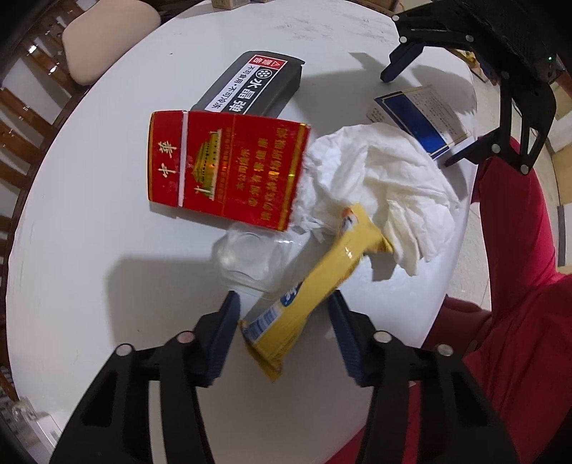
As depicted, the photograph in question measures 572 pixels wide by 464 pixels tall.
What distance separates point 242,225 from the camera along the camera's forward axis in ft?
0.42

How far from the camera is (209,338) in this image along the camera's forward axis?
0.251 feet

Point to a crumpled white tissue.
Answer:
(386, 178)

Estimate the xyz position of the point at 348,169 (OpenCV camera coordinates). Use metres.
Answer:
(0.032, -0.036, 0.103)

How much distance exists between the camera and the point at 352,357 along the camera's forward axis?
76mm

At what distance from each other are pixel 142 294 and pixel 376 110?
207mm

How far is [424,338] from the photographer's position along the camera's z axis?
0.411 feet

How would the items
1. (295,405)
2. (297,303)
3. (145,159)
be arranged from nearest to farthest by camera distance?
(297,303) → (295,405) → (145,159)

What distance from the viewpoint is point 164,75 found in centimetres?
15.0

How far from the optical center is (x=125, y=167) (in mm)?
135

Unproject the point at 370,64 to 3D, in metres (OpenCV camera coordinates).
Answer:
(0.085, -0.174, 0.153)

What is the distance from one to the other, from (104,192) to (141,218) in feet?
0.17

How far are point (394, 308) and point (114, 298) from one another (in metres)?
0.20

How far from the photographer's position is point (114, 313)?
0.12m

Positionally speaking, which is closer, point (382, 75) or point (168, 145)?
point (168, 145)

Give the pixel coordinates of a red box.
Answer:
(229, 171)

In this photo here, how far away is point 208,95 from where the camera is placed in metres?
0.12

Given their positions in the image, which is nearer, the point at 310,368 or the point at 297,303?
the point at 297,303

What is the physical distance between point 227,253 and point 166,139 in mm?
75
